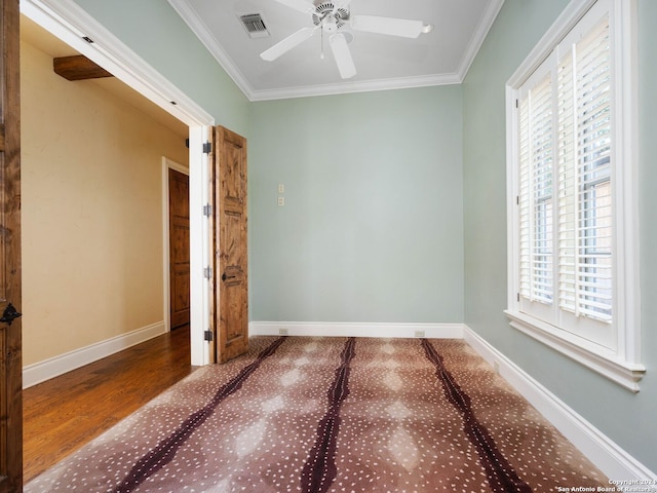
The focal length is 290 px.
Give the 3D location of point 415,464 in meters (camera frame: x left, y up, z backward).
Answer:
(-0.43, -1.07, -1.41)

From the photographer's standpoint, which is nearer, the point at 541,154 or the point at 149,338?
the point at 541,154

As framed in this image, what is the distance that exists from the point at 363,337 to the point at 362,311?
305mm

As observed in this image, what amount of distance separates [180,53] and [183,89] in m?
0.28

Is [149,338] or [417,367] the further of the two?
[149,338]

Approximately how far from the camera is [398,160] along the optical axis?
136 inches

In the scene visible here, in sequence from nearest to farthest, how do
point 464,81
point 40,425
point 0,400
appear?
point 0,400, point 40,425, point 464,81

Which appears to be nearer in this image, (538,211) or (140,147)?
(538,211)

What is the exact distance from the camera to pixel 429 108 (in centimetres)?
340

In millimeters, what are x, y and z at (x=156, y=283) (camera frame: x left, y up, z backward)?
(2294, -500, -3809)

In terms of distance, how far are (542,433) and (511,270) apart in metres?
1.07

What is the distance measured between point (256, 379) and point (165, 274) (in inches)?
95.2

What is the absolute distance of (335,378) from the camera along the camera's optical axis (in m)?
2.38

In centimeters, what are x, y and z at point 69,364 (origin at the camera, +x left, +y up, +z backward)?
(240, -109, -264)

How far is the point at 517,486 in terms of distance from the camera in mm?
1267

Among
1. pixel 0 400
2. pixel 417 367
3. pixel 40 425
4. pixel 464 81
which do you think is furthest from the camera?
pixel 464 81

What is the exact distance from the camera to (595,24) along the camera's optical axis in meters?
1.38

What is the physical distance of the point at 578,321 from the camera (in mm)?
1528

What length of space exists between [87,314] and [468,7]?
178 inches

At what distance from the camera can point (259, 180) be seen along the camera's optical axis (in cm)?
368

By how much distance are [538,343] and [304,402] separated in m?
1.61

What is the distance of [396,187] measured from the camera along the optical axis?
11.3 ft

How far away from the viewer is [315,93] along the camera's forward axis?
3564 millimetres
